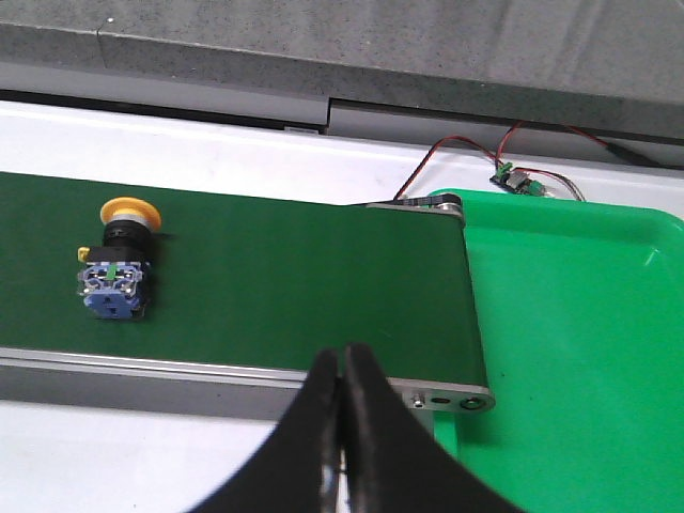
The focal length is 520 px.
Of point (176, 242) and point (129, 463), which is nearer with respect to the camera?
point (129, 463)

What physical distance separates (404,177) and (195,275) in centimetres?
27.1

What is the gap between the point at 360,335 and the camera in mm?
334

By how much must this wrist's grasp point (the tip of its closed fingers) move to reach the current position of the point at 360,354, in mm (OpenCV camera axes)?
(2, -10, -10)

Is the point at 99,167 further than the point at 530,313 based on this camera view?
Yes

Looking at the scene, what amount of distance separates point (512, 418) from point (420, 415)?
0.074 metres

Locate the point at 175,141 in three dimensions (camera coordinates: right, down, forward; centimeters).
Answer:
(-16.8, -10.6, 54.6)

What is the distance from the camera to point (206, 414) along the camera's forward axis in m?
0.356

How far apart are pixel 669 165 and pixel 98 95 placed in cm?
63.3

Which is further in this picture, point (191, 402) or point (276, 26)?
point (276, 26)

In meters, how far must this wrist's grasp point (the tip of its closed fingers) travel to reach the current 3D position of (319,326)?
0.221

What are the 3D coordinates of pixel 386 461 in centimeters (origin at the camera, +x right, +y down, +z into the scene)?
(0.6, 2.9, 7.1)

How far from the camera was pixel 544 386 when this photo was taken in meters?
0.393

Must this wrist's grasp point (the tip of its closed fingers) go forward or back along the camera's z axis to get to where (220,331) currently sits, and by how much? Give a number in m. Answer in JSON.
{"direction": "forward", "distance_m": 0.209}

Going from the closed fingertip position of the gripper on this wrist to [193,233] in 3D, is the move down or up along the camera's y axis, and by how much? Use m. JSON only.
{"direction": "up", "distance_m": 0.040}

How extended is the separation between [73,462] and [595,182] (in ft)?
1.779

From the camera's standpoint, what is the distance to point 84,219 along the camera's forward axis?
0.372 meters

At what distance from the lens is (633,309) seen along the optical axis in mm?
453

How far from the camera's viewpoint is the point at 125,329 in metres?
0.319

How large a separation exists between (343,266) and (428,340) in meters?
0.078

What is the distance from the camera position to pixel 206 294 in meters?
0.342

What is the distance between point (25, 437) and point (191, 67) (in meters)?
0.348

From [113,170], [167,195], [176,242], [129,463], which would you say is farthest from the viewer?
[113,170]

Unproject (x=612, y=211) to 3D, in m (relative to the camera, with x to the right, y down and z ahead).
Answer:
(0.255, -0.031, 0.492)

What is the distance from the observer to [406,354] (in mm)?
327

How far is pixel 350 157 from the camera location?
0.559m

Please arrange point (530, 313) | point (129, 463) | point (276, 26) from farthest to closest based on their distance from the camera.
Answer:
1. point (276, 26)
2. point (530, 313)
3. point (129, 463)
